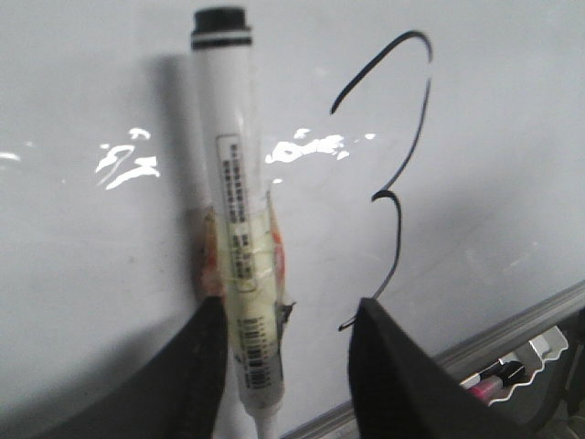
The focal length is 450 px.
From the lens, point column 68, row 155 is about 111 mm away.
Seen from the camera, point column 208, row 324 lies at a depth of 96 mm.
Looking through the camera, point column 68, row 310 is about 119 mm away.
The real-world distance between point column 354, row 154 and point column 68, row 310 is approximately 105 mm.
